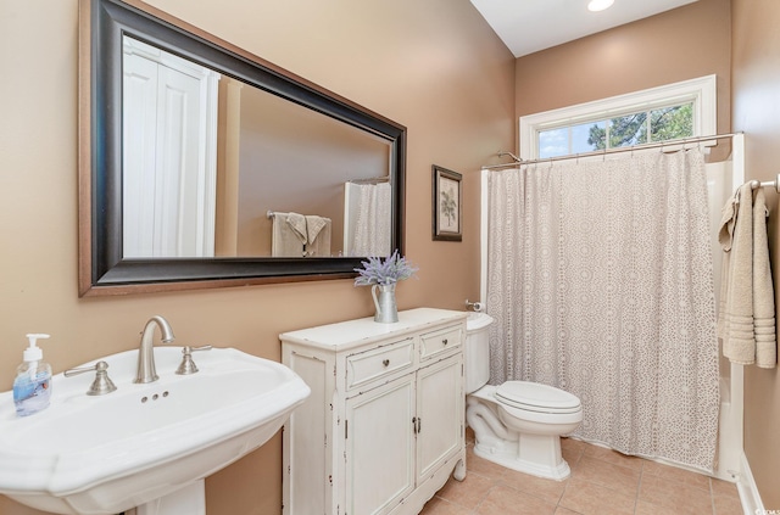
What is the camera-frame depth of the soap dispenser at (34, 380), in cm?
84.4
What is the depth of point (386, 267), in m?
1.792
